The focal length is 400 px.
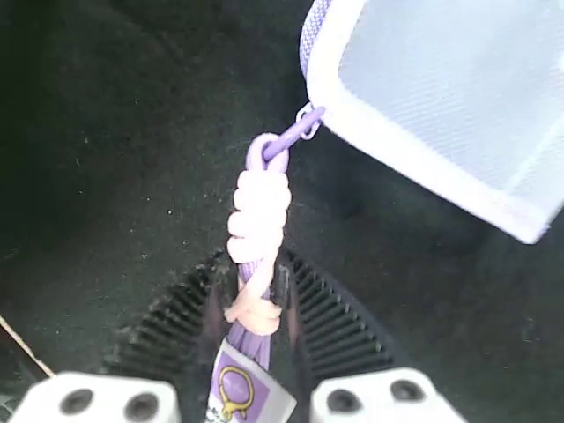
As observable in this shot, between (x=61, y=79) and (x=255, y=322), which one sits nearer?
(x=255, y=322)

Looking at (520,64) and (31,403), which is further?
(520,64)

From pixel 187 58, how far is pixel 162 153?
0.04m

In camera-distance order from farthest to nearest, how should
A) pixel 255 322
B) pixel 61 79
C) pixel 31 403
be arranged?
pixel 61 79 → pixel 255 322 → pixel 31 403

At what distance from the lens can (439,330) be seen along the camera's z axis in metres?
0.21

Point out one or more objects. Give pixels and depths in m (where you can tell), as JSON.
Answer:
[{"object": "pouch", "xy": [441, 89], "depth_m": 0.174}, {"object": "knotted pale pink cord", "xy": [258, 206]}, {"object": "small purple plastic zip slider", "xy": [305, 123]}]

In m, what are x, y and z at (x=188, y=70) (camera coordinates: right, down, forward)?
(-0.038, -0.058, 0.171)

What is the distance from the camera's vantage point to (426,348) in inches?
8.51

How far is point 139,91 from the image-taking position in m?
0.17

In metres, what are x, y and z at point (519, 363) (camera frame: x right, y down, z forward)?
(0.133, 0.087, 0.220)

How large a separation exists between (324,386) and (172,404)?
0.03 meters

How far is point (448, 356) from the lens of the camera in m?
0.22

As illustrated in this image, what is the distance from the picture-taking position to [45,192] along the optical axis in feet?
0.61

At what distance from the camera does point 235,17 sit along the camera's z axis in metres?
0.17

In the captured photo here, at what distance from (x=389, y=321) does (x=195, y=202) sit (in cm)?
11.8

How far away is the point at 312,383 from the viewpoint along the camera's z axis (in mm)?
83

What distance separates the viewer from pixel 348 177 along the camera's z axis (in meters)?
0.19

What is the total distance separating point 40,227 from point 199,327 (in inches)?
5.28
